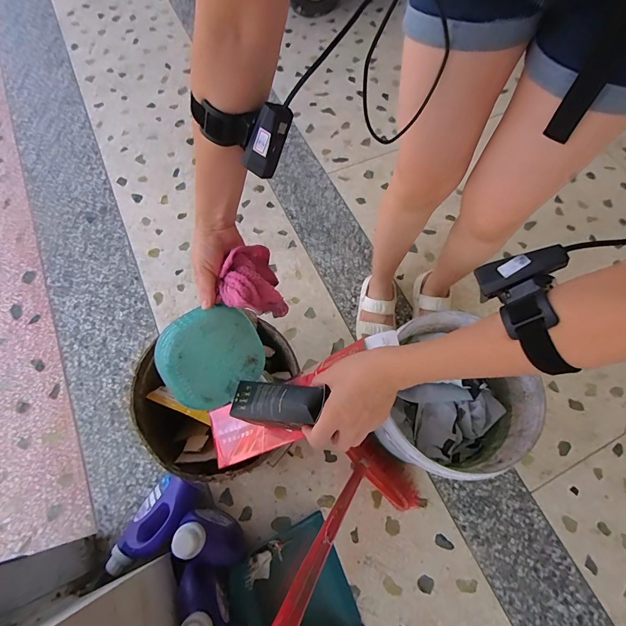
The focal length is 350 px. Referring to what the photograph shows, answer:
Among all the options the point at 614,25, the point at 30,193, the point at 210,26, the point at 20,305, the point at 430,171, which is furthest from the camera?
the point at 30,193

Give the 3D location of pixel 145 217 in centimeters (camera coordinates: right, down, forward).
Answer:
(-56.3, -32.1, 118.4)

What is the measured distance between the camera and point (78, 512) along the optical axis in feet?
2.712

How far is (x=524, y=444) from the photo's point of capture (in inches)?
23.78

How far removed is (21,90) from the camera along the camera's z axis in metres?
1.480

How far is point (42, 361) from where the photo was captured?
38.24 inches

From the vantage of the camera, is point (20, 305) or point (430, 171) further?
point (20, 305)

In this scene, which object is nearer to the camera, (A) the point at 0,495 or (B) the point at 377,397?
(B) the point at 377,397

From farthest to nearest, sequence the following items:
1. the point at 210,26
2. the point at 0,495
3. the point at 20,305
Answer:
the point at 20,305
the point at 0,495
the point at 210,26

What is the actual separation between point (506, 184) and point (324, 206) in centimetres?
71.4

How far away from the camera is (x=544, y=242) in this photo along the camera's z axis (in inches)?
46.96

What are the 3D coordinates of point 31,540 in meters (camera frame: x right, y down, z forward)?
(-0.638, 0.517, 0.797)

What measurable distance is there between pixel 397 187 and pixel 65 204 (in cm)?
115.8

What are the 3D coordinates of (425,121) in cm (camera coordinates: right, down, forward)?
(16.4, -27.8, 51.1)

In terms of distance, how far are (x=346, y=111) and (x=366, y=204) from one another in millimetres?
466

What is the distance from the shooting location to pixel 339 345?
98.8 cm

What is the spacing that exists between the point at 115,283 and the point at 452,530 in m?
1.136

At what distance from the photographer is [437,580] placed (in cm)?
78.4

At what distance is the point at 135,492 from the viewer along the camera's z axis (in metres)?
0.844

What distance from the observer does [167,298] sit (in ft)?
3.460

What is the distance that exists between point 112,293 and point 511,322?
3.601ft

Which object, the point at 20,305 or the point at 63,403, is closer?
the point at 63,403

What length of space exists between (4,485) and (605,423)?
1.521 metres
